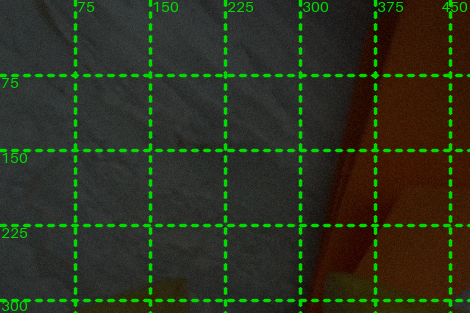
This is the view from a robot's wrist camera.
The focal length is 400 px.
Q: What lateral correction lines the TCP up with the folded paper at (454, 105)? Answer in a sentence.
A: That's 64 mm to the right.
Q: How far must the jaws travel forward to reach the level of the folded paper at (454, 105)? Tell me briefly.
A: Estimated 51 mm.
